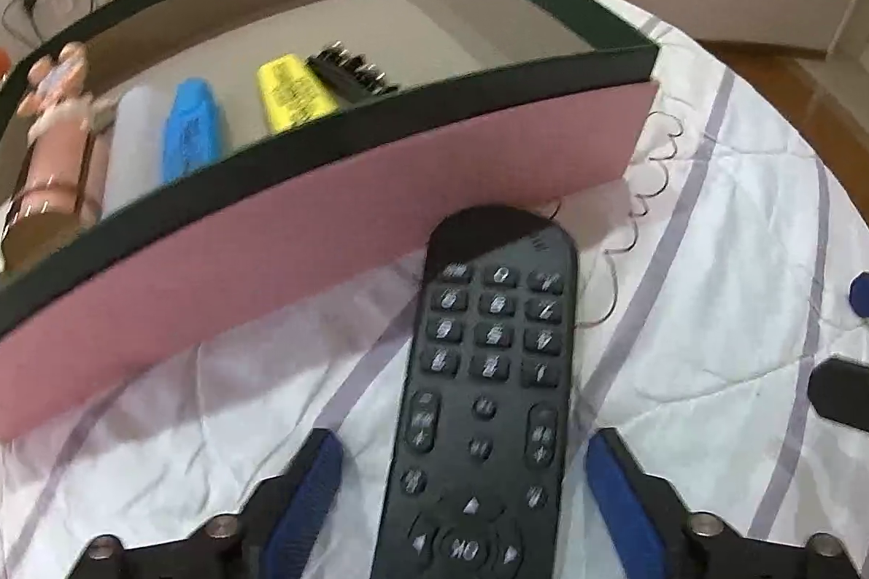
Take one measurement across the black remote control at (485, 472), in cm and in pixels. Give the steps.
Physical span ≈ 4.1 cm
Edge pixels: (392, 460), (560, 483)
Span in the image = √((560 - 392)² + (483 - 460)²) = 170 px
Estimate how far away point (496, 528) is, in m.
0.095
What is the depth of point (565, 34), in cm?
14.3
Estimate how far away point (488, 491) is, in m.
0.099
